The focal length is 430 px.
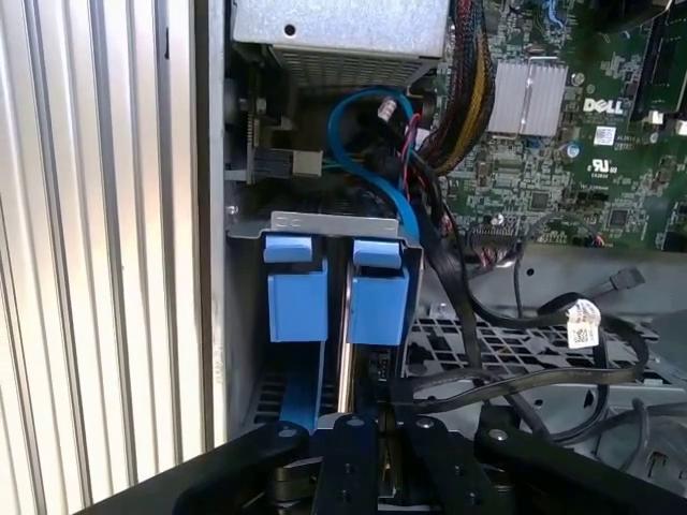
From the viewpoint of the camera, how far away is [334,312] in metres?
0.16

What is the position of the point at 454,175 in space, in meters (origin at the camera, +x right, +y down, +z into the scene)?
(0.072, -0.057, 0.277)

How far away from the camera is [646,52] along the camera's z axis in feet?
0.85

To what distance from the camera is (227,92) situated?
0.13 meters

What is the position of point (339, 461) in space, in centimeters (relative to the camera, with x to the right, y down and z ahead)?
(-0.1, 4.3, 9.2)

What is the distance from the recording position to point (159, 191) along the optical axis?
296 millimetres

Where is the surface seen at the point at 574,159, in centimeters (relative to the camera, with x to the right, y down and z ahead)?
(15.1, -6.8, 27.6)

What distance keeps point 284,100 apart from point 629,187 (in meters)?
0.24

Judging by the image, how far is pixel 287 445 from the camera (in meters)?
0.10

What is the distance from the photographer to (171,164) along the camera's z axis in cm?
29.2

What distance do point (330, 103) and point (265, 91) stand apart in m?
0.06

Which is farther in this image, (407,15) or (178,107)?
(178,107)

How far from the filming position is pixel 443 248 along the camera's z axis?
19.2 centimetres

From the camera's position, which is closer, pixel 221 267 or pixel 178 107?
pixel 221 267

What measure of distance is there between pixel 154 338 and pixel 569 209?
316 mm

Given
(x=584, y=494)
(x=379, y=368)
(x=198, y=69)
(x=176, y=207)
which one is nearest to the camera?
(x=584, y=494)

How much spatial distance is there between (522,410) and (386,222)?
147mm

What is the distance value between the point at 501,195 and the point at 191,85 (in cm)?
21.9

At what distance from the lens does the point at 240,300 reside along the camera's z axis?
0.17 m

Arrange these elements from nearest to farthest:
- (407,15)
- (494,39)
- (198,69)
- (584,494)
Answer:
(584,494) < (407,15) < (494,39) < (198,69)

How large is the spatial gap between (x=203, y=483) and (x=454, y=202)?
23.6 cm

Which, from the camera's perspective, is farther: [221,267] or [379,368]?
[379,368]

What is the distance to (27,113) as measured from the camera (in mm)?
279
